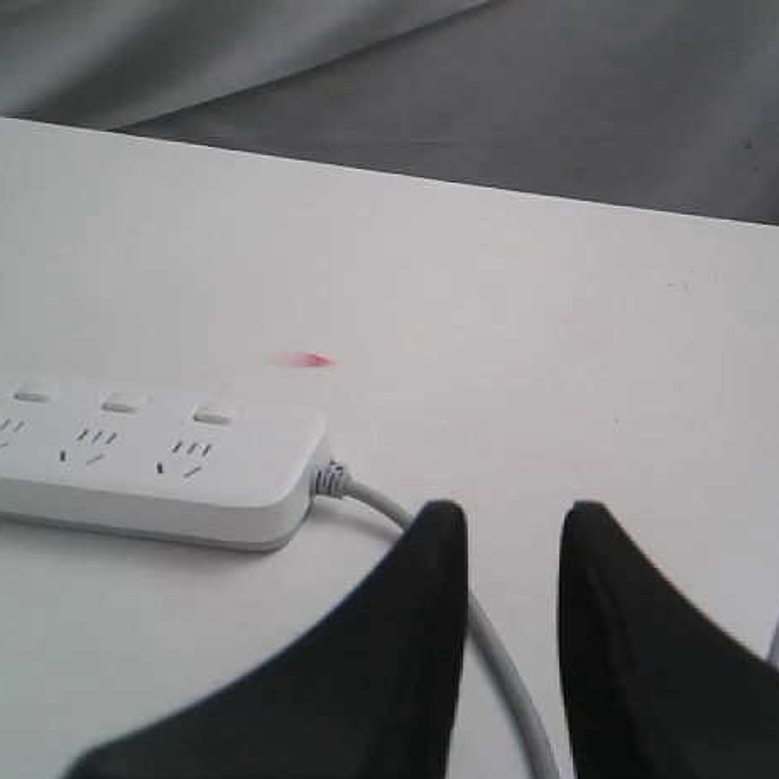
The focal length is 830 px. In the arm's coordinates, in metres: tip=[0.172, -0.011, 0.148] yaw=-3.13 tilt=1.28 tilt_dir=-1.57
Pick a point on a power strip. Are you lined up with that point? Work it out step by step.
Power strip: at (188, 468)
Going straight down, the gripper lands: below the picture
Offset right in the picture ≈ -0.125 m
Offset up in the picture ≈ 0.179 m
Picture right, in the arm's axes = (cos(yaw), sin(yaw)) = (cos(-3.13), sin(-3.13)) = (-1.000, -0.012)
Picture up, in the arm's axes = (-sin(yaw), cos(yaw)) = (0.012, -1.000)
Move = offset right × picture right + offset up × picture up = -0.125 × (-1.000, -0.012) + 0.179 × (0.012, -1.000) = (0.127, -0.177) m
New position = tip + move = (0.172, -0.011) + (0.127, -0.177) = (0.299, -0.188) m
Distance to move = √(0.127² + (-0.177)²) = 0.218 m
Lined up (within 0.02 m)? 0.218 ≥ 0.02, so no
